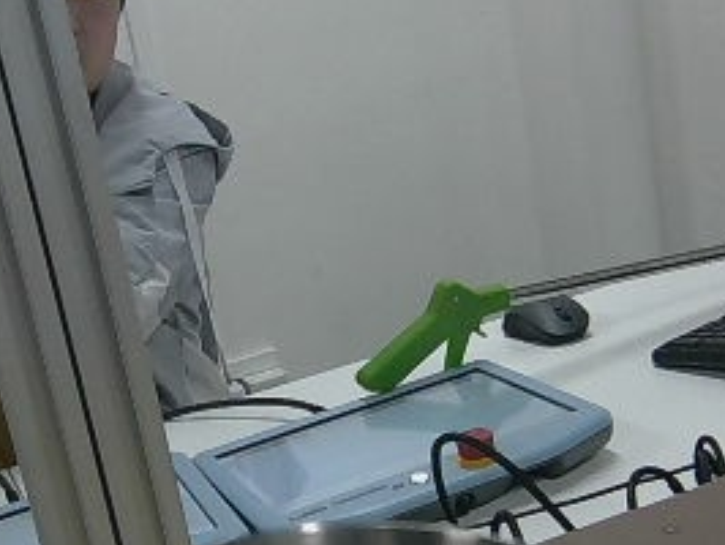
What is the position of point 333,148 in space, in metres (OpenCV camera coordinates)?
(-0.062, -0.258, 2.685)

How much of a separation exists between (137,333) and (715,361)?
74.3 cm

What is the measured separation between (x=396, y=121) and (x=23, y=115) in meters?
2.260

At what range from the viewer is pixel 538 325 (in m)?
1.320

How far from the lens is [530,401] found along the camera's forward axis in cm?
106.8

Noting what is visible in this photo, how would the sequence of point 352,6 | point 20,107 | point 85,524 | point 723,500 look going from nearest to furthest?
point 20,107 → point 85,524 → point 723,500 → point 352,6

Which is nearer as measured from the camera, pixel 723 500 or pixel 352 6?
pixel 723 500

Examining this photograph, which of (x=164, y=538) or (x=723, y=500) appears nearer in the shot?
(x=164, y=538)

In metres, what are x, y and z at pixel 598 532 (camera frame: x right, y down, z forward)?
(0.120, 0.133, 0.651)

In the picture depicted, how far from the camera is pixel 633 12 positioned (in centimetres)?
253.5

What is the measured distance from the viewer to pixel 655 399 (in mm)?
1105

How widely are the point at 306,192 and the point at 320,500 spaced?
5.762 ft

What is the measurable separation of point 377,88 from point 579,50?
0.417 m

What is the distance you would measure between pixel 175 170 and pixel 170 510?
86.6 centimetres

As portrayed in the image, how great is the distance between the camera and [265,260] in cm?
266.0

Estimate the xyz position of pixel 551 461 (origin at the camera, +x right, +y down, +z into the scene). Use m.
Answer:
(0.143, 0.144, 0.969)

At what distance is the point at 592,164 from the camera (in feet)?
8.940

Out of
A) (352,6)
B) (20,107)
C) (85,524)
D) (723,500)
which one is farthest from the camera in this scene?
(352,6)

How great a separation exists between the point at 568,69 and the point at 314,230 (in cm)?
62.0

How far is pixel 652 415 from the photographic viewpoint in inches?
42.11

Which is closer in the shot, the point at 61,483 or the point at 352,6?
the point at 61,483

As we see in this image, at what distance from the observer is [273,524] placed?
0.912m

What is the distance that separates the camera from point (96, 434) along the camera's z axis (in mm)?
523
